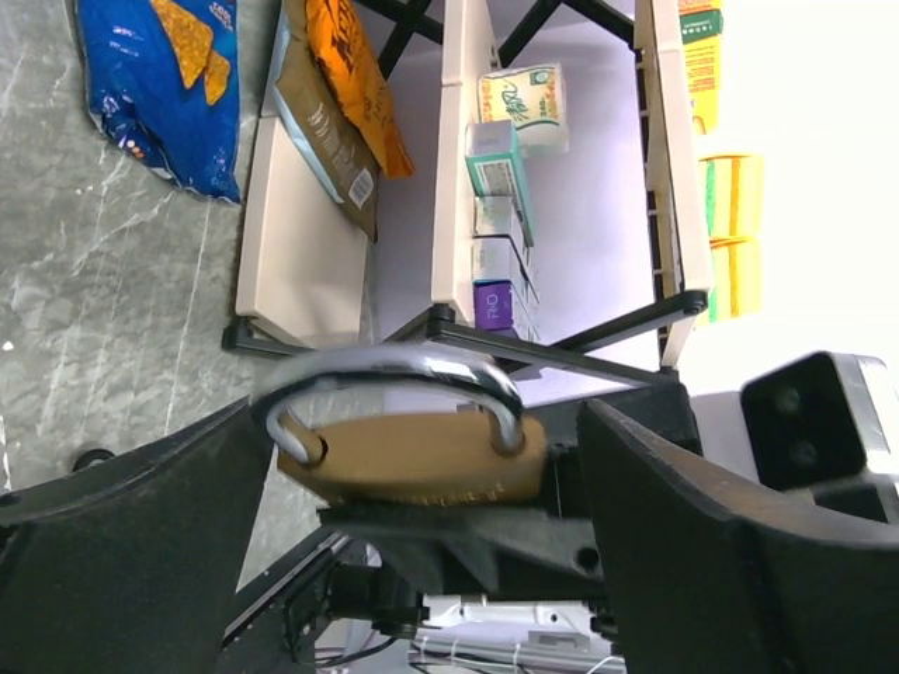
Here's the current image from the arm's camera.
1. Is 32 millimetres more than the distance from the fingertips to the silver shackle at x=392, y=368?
no
